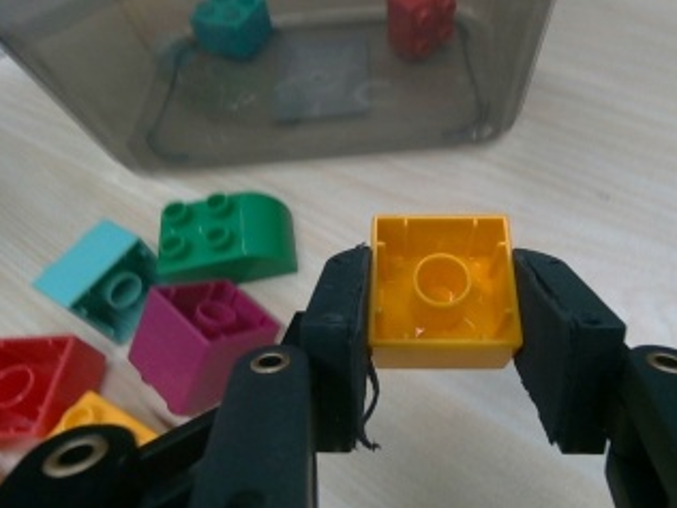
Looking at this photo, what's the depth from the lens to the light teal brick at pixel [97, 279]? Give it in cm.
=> 15.5 centimetres
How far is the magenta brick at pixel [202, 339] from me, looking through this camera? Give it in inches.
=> 5.5 inches
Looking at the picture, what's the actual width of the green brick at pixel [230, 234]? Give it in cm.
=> 3.3 centimetres
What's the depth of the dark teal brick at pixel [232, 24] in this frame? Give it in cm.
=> 15.6 centimetres
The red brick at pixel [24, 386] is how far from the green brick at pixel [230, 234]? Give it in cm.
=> 8.1 centimetres
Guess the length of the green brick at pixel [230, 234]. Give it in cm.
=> 5.0 centimetres
